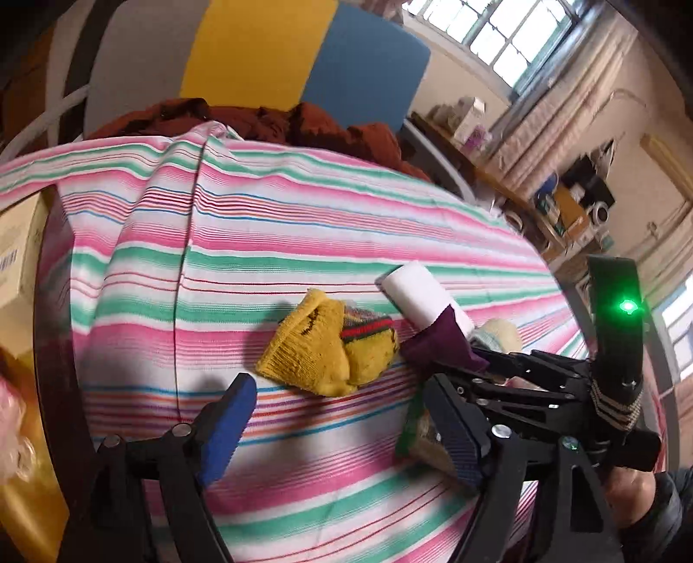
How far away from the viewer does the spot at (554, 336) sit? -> 36.9 centimeters
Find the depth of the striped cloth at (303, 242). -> 23.0 centimeters
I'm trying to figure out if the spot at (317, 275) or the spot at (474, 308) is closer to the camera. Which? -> The spot at (317, 275)
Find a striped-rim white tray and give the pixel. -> I can't answer that: there isn't a striped-rim white tray in the photo.
